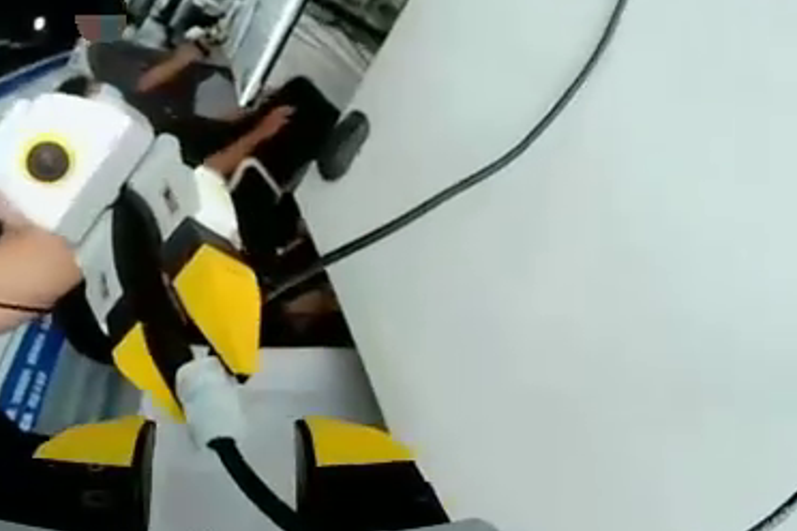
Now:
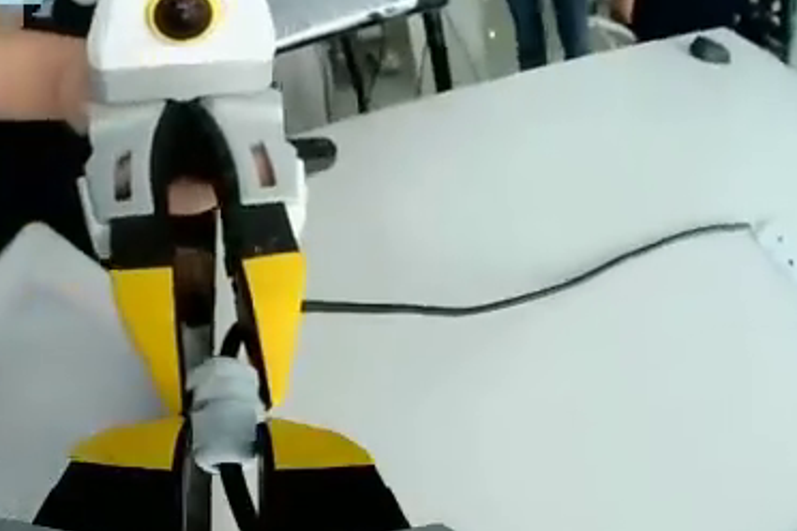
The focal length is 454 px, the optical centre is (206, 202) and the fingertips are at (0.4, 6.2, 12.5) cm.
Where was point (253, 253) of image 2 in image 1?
[179, 270]
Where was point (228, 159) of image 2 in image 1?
[150, 216]
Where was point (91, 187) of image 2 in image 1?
[92, 305]
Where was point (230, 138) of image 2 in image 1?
[148, 199]
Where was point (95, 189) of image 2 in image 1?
[94, 304]
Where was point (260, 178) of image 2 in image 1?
[171, 212]
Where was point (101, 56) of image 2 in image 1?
[43, 220]
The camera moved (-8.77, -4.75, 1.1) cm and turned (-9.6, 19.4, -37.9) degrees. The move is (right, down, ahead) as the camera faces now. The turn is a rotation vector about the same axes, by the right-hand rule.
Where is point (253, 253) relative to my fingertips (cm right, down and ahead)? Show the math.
In image 1: (179, 270)
Lens distortion: small
Without the rotation = (179, 270) rotated by (9.6, -19.4, 37.9) degrees = (12, 115)
Disparity in x = 12 - 253 = -241 px
Pixels from centre = 12 - 206 = -194 px
Depth = (focal length × move right - pixels from centre × move ahead) / disparity = (454 × (-8.77) - (-194) × 1.1) / (-241) = (-3981.58 - (-213.4)) / (-241) = -3768.18 / (-241) = 15.6 cm
Right of the camera = (x - centre x) × depth / focal length = (253 - 206) × 15.6 / 454 = 1.6 cm
Down from the camera = (y - centre y) × depth / focal length = (253 - 202) × 15.6 / 454 = 1.8 cm
From the fingertips = (right, down, depth) - fingertips = (1.6, 1.8, 15.6) - (0.4, 6.2, 12.5) = (1.2, -4.4, 3.1) cm
Between the fingers? no
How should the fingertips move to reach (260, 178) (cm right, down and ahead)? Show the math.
In image 1: (171, 212)
Lens distortion: small
Without the rotation = (171, 212) rotated by (9.6, -19.4, 37.9) degrees = (43, 59)
Disparity in x = 43 - 260 = -217 px
Pixels from centre = 43 - 206 = -163 px
Depth = (focal length × move right - pixels from centre × move ahead) / disparity = (454 × (-8.77) - (-163) × 1.1) / (-217) = (-3981.58 - (-179.3)) / (-217) = -3802.28 / (-217) = 17.5 cm
Right of the camera = (x - centre x) × depth / focal length = (260 - 206) × 17.5 / 454 = 2.1 cm
Down from the camera = (y - centre y) × depth / focal length = (178 - 202) × 17.5 / 454 = -0.9 cm
From the fingertips = (right, down, depth) - fingertips = (2.1, -0.9, 17.5) - (0.4, 6.2, 12.5) = (1.7, -7.1, 5.0) cm
Between the fingers? no
